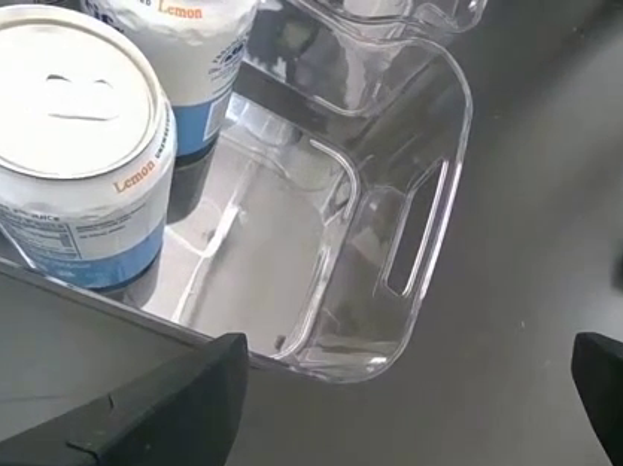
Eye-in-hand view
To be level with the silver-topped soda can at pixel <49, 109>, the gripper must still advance 0.048 m.
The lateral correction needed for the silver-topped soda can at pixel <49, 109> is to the left.
